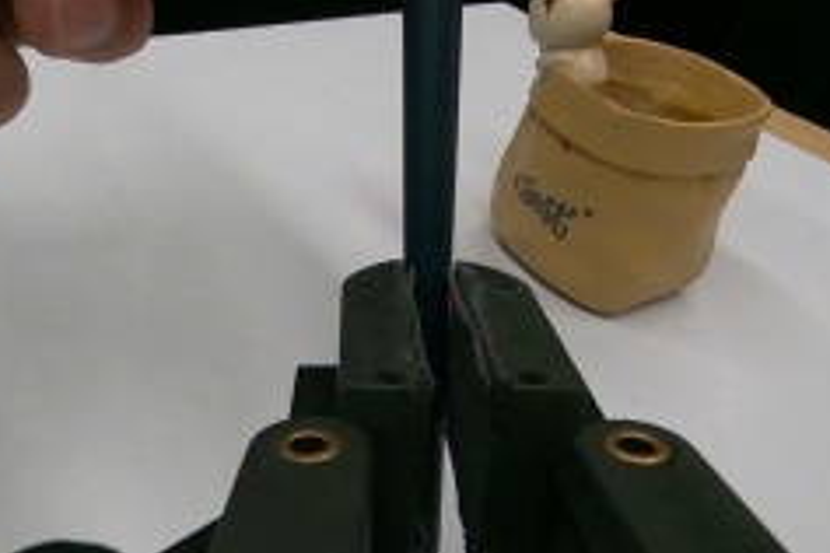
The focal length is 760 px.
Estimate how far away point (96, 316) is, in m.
0.25
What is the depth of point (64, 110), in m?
0.36
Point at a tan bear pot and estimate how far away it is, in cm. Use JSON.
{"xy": [628, 152], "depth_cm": 23.8}
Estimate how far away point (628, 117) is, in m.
0.23
